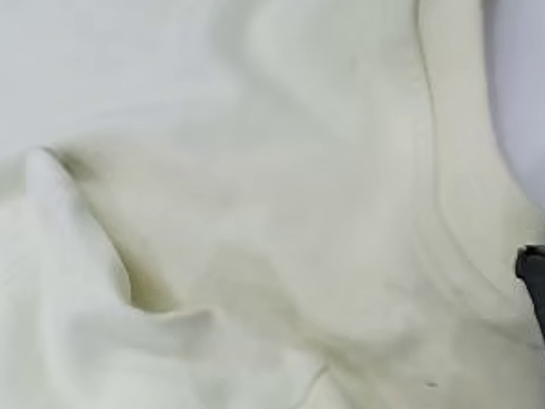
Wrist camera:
Operator: Is the surface at [21, 293] farther from the camera than the folded sleeve at [161, 380], or is it the other way around? Tell me briefly.
Robot: I'd go with the surface at [21, 293].
Operator: The surface at [122, 83] vs the surface at [76, 222], which is nearer the lens? Tell me briefly.
Robot: the surface at [76, 222]
Operator: In this picture, how far from the camera is the surface at [264, 354]? Tell me briefly.
Robot: About 0.143 meters.
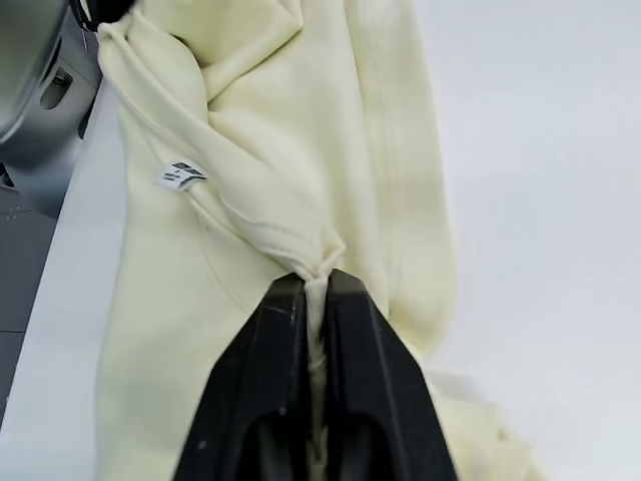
Operator: The surface at [172, 124] vs the surface at [484, 389], which is nearer the lens? Tell me briefly.
Robot: the surface at [484, 389]
Operator: In this picture, how far from the camera is the small white label at [178, 175]? Tell me briefly.
Robot: About 0.115 meters.
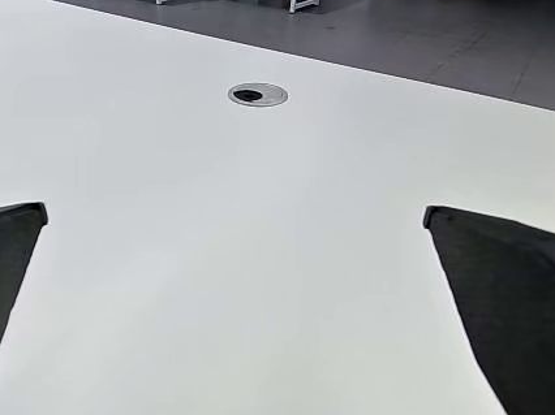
Operator: The surface at [119, 98] vs the surface at [387, 85], which is nearer the lens? Tell me briefly.
Robot: the surface at [119, 98]
Operator: In this picture, how far from the camera is the surface at [223, 233]? Tell me briefly.
Robot: About 0.219 meters.
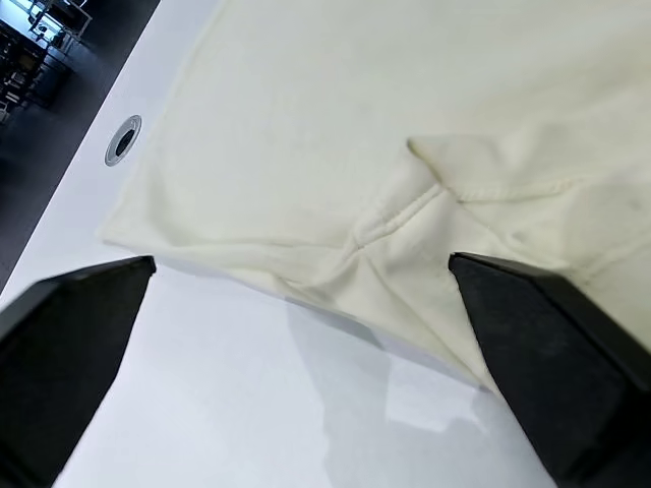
Operator: The surface at [249, 144] vs the sleeve at [478, 174], which is nearer the lens? Tell me briefly.
Robot: the sleeve at [478, 174]
Operator: In this picture, how far from the camera is the surface at [26, 265]? Tell me briefly.
Robot: About 0.399 meters.
